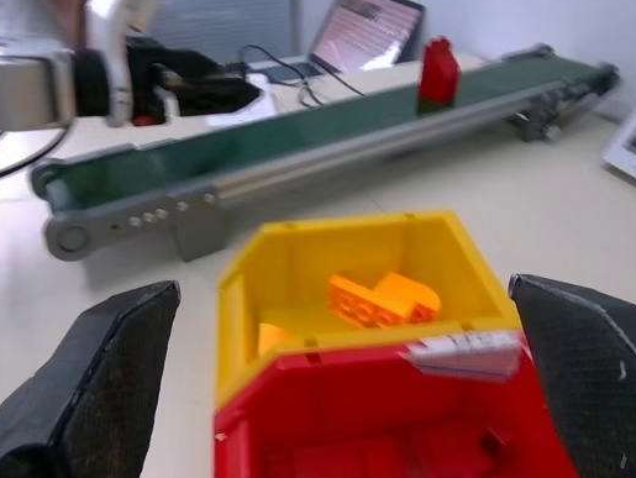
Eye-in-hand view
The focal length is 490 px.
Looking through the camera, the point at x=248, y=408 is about 24 centimeters away.
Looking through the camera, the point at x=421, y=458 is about 26 centimeters away.
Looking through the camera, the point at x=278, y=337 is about 28 centimeters away.
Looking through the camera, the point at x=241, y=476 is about 22 centimeters away.
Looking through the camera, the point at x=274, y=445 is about 26 centimeters away.
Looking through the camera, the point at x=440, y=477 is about 25 centimeters away.
